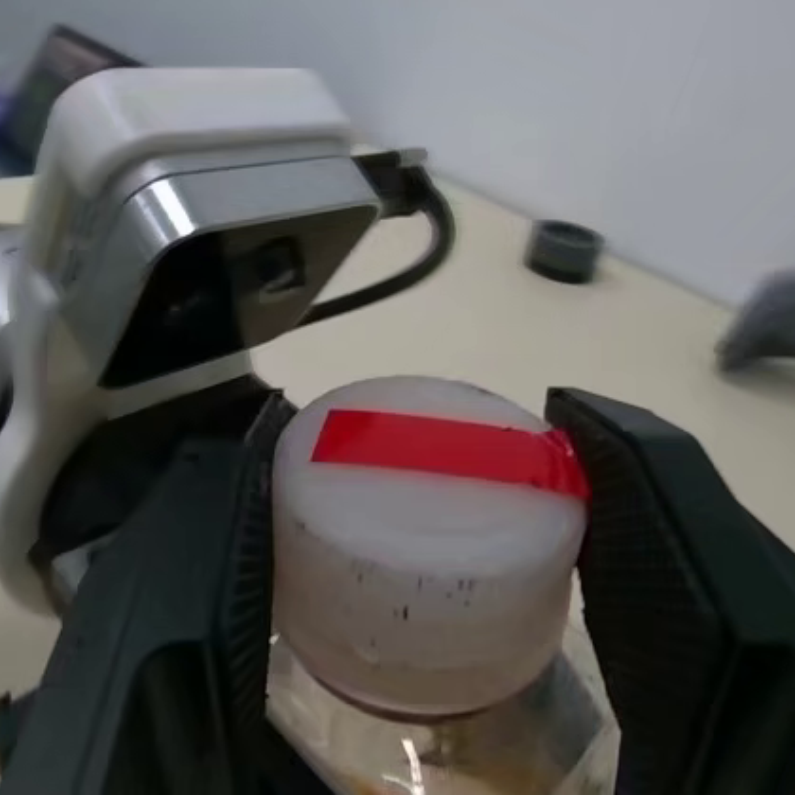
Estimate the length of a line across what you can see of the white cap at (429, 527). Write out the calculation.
Physical size ~ 4.0 cm
Edge pixels: (429, 379), (429, 718)
Size in the image = 718 - 379 = 339 px
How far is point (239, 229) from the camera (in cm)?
10.8
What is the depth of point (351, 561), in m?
0.078
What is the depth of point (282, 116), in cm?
11.9
